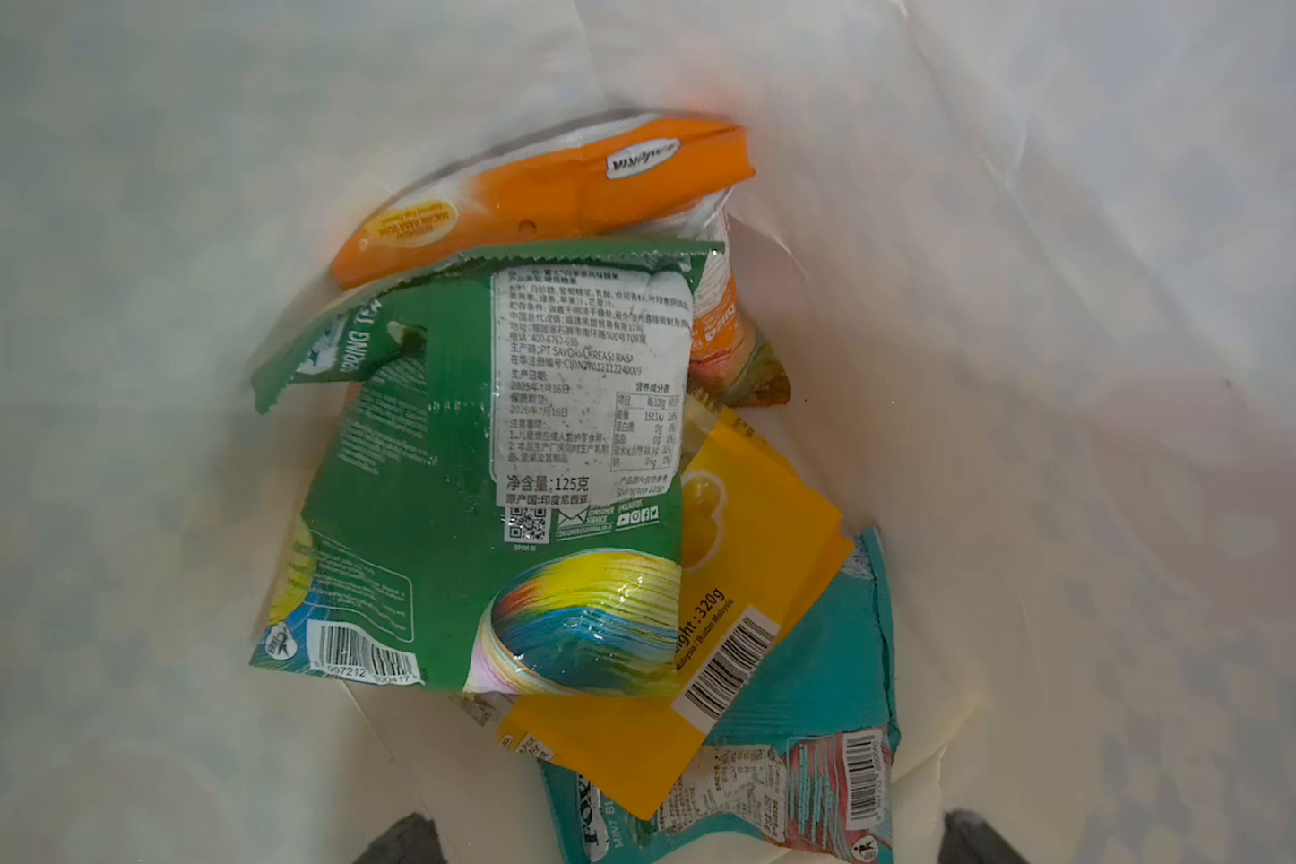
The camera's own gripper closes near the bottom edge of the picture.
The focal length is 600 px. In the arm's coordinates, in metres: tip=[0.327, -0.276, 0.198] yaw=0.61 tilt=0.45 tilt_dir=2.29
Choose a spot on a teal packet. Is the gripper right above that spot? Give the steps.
Teal packet: pixel (789, 770)
Going straight down, the gripper lands at: (696, 654)
Gap right in the image ≈ 0.036 m
Gap up in the image ≈ -0.048 m
Image right, in the arm's axes = (cos(yaw), sin(yaw)) = (cos(0.61), sin(0.61)) = (0.820, 0.573)
Image up, in the arm's axes = (-sin(yaw), cos(yaw)) = (-0.573, 0.820)
Move = gap right · image right + gap up · image up = 0.036 · (0.820, 0.573) + (-0.048) · (-0.573, 0.820) = (0.057, -0.019) m
Goal = tip + move = (0.327, -0.276) + (0.057, -0.019) = (0.384, -0.295) m
Length of the move = √(0.057² + (-0.019)²) = 0.060 m
Lined up (within 0.02 m)? 0.060 ≥ 0.02, so no
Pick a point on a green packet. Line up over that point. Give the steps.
Green packet: pixel (484, 539)
Going straight down, the gripper lands at: (696, 654)
Gap right in the image ≈ -0.056 m
Gap up in the image ≈ 0.043 m
Image right, in the arm's axes = (cos(yaw), sin(yaw)) = (cos(0.61), sin(0.61)) = (0.820, 0.573)
Image up, in the arm's axes = (-sin(yaw), cos(yaw)) = (-0.573, 0.820)
Move = gap right · image right + gap up · image up = -0.056 · (0.820, 0.573) + 0.043 · (-0.573, 0.820) = (-0.071, 0.003) m
Goal = tip + move = (0.327, -0.276) + (-0.071, 0.003) = (0.256, -0.273) m
Length of the move = √((-0.071)² + 0.003²) = 0.071 m
Lined up to begin with (within 0.02 m)? 0.071 ≥ 0.02, so no
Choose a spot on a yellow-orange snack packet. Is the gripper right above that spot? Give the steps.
Yellow-orange snack packet: pixel (764, 542)
Going straight down, the gripper lands at: (696, 654)
Gap right in the image ≈ 0.024 m
Gap up in the image ≈ 0.038 m
Image right, in the arm's axes = (cos(yaw), sin(yaw)) = (cos(0.61), sin(0.61)) = (0.820, 0.573)
Image up, in the arm's axes = (-sin(yaw), cos(yaw)) = (-0.573, 0.820)
Move = gap right · image right + gap up · image up = 0.024 · (0.820, 0.573) + 0.038 · (-0.573, 0.820) = (-0.002, 0.045) m
Goal = tip + move = (0.327, -0.276) + (-0.002, 0.045) = (0.325, -0.231) m
Length of the move = √((-0.002)² + 0.045²) = 0.045 m
Lined up (within 0.02 m)? 0.045 ≥ 0.02, so no
